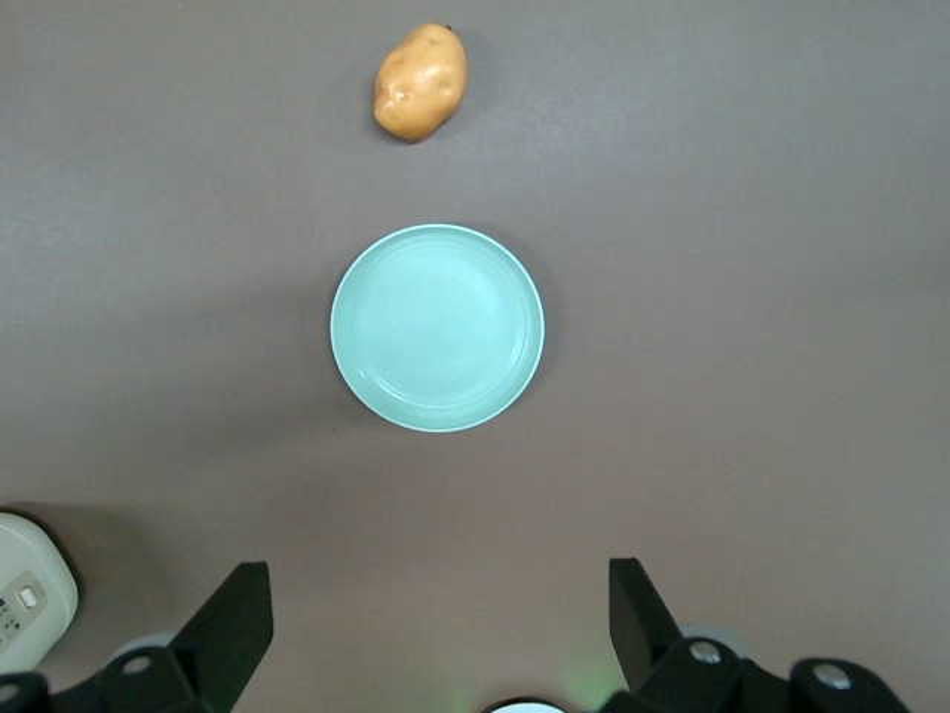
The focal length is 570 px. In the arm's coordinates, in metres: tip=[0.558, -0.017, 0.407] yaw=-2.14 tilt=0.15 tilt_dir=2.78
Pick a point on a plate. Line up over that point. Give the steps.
Plate: at (437, 318)
Where the gripper would land: (458, 298)
Offset right in the picture: about -0.021 m
Offset up in the picture: about -0.018 m
Picture right, in the arm's axes = (cos(yaw), sin(yaw)) = (cos(-2.14), sin(-2.14)) = (-0.539, -0.842)
Picture up, in the arm's axes = (-sin(yaw), cos(yaw)) = (0.842, -0.539)
Move = offset right * picture right + offset up * picture up = -0.021 * (-0.539, -0.842) + (-0.018) * (0.842, -0.539) = (-0.004, 0.027) m
New position = tip + move = (0.558, -0.017) + (-0.004, 0.027) = (0.554, 0.010) m
Distance to move = sqrt((-0.004)^2 + 0.027^2) = 0.027 m
Already lined up (within 0.02 m)? 0.027 >= 0.02, so no
